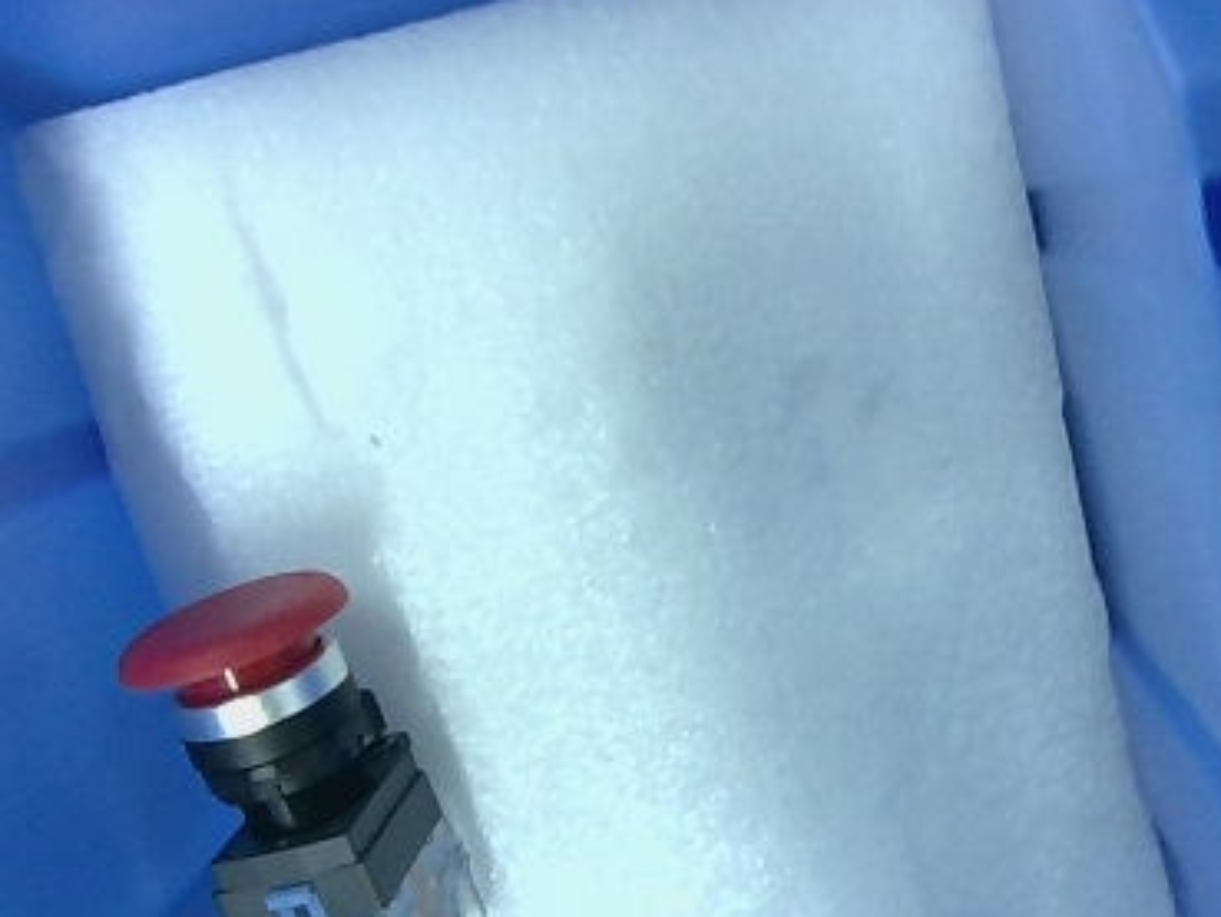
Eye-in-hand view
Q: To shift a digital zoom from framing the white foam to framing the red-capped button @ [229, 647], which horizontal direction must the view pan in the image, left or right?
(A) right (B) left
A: (B)
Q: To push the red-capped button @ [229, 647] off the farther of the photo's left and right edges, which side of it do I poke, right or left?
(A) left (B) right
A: (A)
